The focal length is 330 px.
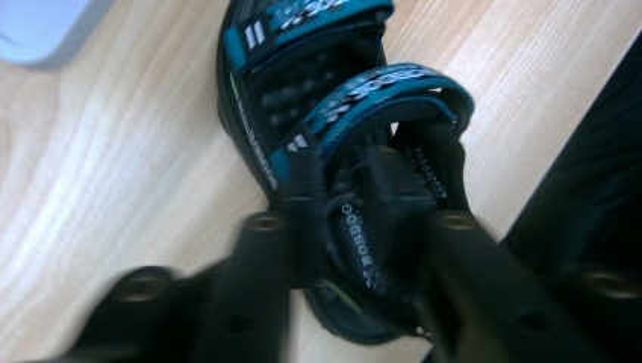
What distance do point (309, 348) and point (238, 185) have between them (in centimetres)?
9.7

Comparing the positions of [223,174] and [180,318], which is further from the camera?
[223,174]

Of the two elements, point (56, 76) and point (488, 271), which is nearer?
point (488, 271)

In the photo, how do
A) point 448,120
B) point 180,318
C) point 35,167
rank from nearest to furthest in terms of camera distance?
point 180,318
point 448,120
point 35,167

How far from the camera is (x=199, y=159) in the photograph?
6.95 inches

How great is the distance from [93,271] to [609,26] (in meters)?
0.32

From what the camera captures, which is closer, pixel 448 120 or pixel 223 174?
pixel 448 120

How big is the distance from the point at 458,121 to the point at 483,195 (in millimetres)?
62

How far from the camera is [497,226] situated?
187 millimetres

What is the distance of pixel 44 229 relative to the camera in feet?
0.56

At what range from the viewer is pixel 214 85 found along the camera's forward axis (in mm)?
177

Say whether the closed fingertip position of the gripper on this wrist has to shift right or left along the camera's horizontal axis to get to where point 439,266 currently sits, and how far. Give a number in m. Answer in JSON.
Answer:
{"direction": "right", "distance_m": 0.022}

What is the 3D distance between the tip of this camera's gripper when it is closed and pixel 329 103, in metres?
0.04

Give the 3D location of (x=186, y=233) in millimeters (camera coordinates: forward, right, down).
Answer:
(176, -72, 28)

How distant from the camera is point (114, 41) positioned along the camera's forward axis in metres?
0.17

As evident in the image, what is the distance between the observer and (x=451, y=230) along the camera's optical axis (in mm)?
77

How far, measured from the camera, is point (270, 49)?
14.8 cm

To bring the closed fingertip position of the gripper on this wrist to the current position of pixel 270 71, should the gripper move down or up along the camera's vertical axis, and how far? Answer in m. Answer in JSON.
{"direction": "up", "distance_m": 0.046}

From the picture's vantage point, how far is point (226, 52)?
6.27 inches

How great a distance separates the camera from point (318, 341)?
0.588 ft

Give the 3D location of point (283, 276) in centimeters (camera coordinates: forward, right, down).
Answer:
(6.4, -0.7, 1.8)

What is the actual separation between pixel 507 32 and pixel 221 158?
0.18 meters

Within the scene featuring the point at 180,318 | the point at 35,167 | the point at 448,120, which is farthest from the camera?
the point at 35,167

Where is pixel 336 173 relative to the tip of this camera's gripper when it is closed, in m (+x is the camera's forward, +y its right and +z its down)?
(0.022, 0.001, 0.001)

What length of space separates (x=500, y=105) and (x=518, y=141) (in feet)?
0.08

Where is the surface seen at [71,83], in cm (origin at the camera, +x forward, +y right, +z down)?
(17.2, -13.2, -5.2)

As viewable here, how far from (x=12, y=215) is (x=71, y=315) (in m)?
0.06
